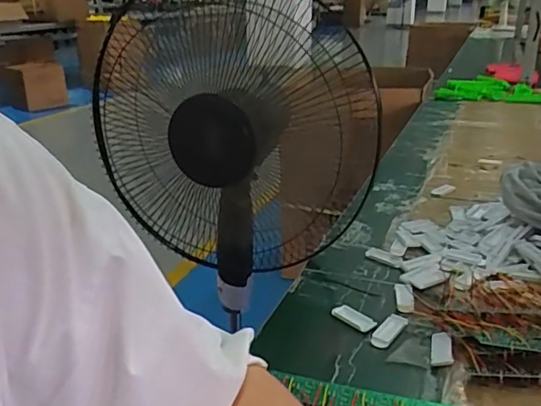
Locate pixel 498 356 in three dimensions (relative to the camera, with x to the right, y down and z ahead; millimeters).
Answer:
(223, 150, 532)

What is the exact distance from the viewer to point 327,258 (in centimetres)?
78.2

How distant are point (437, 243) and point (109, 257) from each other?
0.598m

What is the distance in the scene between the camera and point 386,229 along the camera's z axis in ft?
2.852

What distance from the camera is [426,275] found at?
710 millimetres

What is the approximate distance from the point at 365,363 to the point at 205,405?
11.82 inches

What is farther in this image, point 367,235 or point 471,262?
point 367,235

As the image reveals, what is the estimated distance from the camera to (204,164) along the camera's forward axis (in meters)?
0.734

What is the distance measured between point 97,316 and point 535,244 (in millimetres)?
627

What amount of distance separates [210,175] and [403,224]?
0.326m

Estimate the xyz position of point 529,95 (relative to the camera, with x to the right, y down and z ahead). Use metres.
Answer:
(0.825, -0.342, 1.733)

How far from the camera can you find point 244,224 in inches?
35.84

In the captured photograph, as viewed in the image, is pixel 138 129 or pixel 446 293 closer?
pixel 446 293

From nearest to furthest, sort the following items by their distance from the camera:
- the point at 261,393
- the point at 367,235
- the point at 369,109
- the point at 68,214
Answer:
the point at 68,214, the point at 261,393, the point at 367,235, the point at 369,109

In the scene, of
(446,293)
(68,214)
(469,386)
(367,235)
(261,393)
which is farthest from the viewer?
(367,235)

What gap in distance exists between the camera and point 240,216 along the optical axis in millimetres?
908

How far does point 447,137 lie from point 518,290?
2.496 feet

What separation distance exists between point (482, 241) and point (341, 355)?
0.306m

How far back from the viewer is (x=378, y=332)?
0.601 meters

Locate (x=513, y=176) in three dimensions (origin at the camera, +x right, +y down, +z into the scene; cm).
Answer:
(33.3, -3.6, 74.8)

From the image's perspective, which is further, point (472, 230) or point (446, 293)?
point (472, 230)

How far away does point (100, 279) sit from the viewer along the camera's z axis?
269 millimetres

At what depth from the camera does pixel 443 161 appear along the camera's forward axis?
3.785 feet
